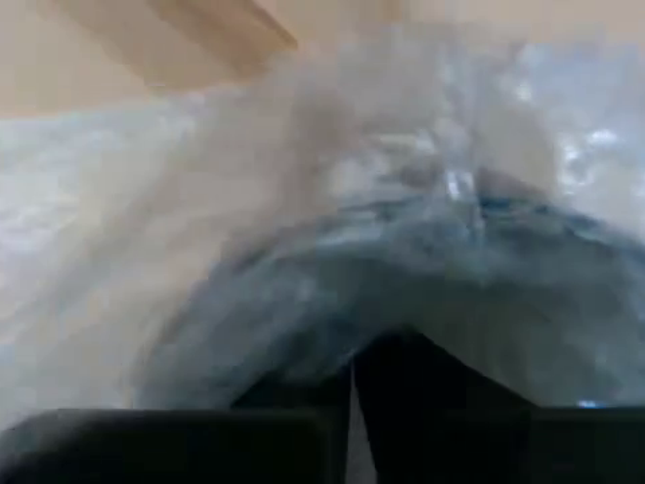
The actual distance between the point at x=78, y=170 and the point at x=46, y=227 is close to thirty-one millimetres.
The actual distance between the point at x=272, y=272 and the point at x=384, y=88 is close to seventy-nine millimetres.
The actual distance between the point at x=401, y=274 and the point at x=55, y=239 is close to one hundred forty millimetres.
From the lens, the point at x=78, y=170 is about one hundred sixty-four millimetres away.
